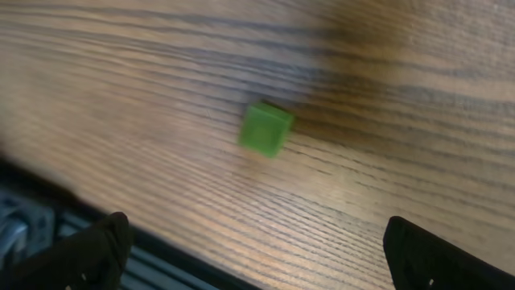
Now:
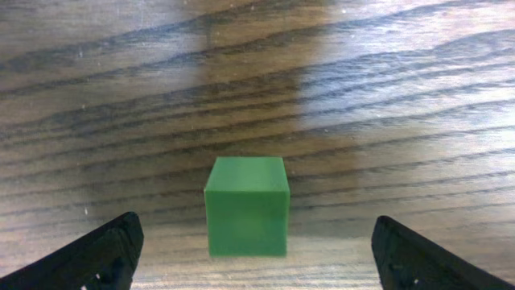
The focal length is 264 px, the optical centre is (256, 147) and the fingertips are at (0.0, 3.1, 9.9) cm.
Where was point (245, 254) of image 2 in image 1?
[253, 146]
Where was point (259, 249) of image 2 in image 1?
[261, 147]
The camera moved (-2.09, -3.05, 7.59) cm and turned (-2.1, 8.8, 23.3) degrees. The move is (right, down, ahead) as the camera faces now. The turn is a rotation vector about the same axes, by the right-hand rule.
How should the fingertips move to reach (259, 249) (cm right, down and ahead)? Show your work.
Match in image 1: (261, 147)
Lens distortion: small
Corrected for the turn = (261, 147) rotated by (2.1, -8.8, -23.3) degrees = (219, 144)
Parallax in y = 144 - 249 = -105 px
Pixels from centre = 144 - 147 = -3 px
Depth = (focal length * move down - pixels from centre * move ahead) / parallax = (264 * (-3.05) - (-3) * 7.59) / (-105) = (-805.2 - (-22.77)) / (-105) = -782.43 / (-105) = 7.5 cm
Right of the camera = (x - centre x) * depth / focal length = (259 - 256) * 7.5 / 264 = 0.1 cm
Down from the camera = (y - centre y) * depth / focal length = (249 - 147) * 7.5 / 264 = 2.9 cm
Offset = (right, down, depth) - fingertips = (0.1, 2.9, 7.5) - (0.0, 3.1, 9.9) = (0.1, -0.2, -2.4) cm
If I closed now, would that point be between the fingertips? maybe
